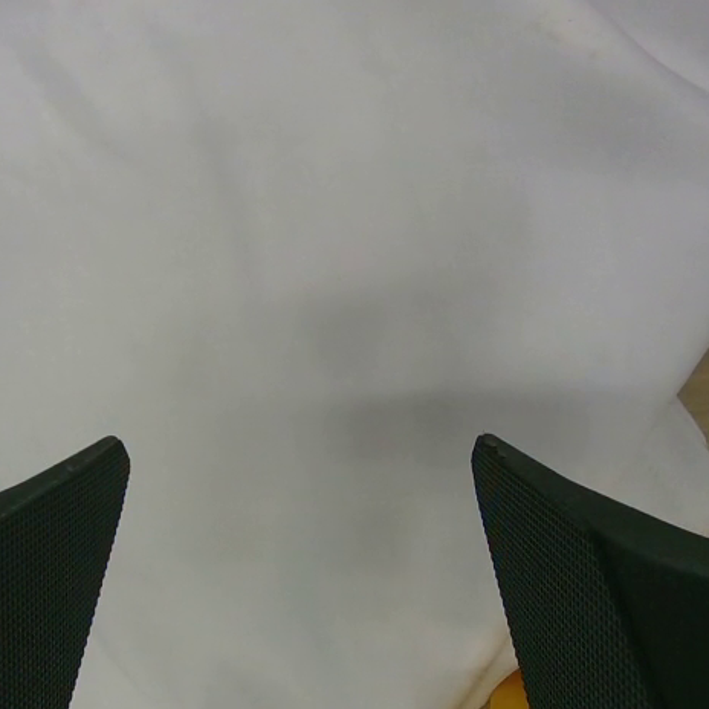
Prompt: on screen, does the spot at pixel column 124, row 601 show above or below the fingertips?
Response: The spot at pixel column 124, row 601 appears below the fingertips in the picture.

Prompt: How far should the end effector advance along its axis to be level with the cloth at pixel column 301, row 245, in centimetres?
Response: 10.4 cm from the fingertips.

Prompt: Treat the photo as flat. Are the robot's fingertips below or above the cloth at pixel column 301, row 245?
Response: In the photo, the robot's fingertips are below the cloth at pixel column 301, row 245.

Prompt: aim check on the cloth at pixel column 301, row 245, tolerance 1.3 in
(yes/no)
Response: Yes

